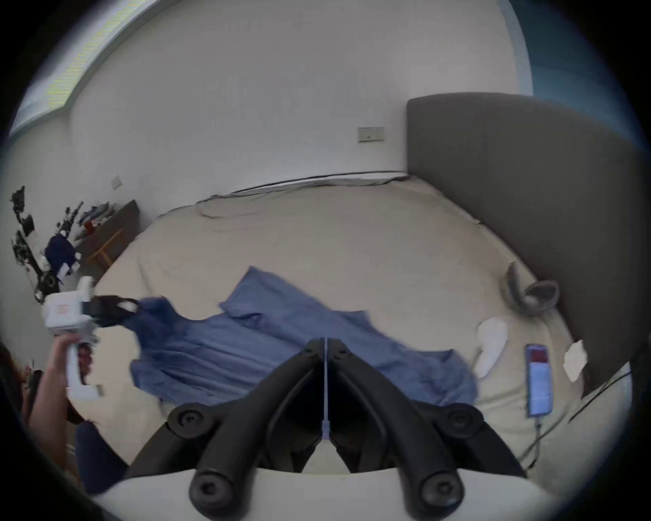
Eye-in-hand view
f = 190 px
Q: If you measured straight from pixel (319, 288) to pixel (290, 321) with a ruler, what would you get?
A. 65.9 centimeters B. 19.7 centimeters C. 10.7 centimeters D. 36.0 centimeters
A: C. 10.7 centimeters
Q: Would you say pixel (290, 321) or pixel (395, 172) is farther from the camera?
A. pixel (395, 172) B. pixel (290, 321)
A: A. pixel (395, 172)
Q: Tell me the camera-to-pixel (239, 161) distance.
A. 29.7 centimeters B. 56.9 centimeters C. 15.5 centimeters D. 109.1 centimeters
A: D. 109.1 centimeters
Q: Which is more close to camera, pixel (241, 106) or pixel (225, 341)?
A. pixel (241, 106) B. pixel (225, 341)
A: B. pixel (225, 341)
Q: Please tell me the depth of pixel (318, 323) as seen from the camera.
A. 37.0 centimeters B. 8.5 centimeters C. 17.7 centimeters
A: A. 37.0 centimeters
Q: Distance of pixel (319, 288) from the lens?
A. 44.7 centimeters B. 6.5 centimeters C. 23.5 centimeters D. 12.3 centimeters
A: A. 44.7 centimeters
